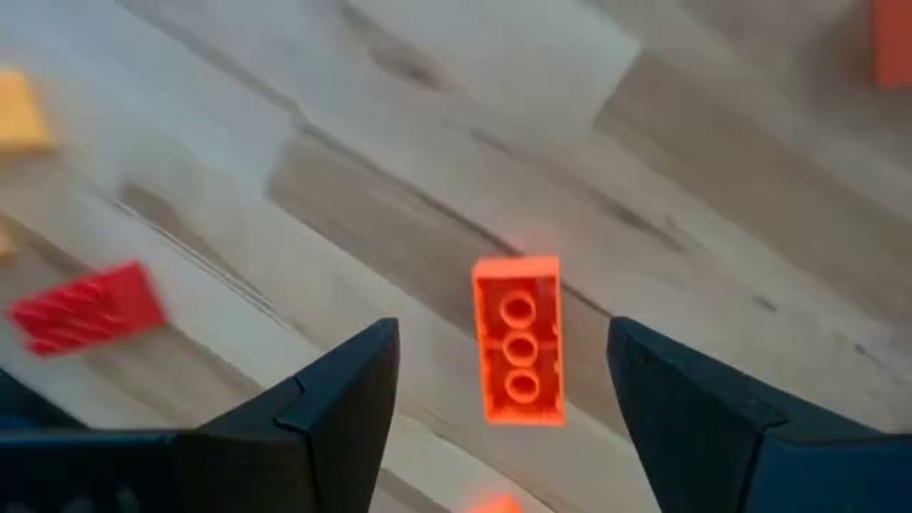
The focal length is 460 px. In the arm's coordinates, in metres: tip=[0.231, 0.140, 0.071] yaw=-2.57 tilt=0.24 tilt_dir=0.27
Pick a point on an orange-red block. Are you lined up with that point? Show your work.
Orange-red block: pixel (519, 339)
Where the gripper would land: (530, 274)
Gap right in the image ≈ -0.003 m
Gap up in the image ≈ -0.024 m
Image right, in the arm's axes = (cos(yaw), sin(yaw)) = (cos(-2.57), sin(-2.57)) = (-0.841, -0.541)
Image up, in the arm's axes = (-sin(yaw), cos(yaw)) = (0.541, -0.841)
Move = gap right · image right + gap up · image up = -0.003 · (-0.841, -0.541) + (-0.024) · (0.541, -0.841) = (-0.010, 0.022) m
Goal = tip + move = (0.231, 0.140) + (-0.010, 0.022) = (0.221, 0.162) m
Length of the move = √((-0.010)² + 0.022²) = 0.024 m
Lined up (within 0.02 m)? 0.024 ≥ 0.02, so no
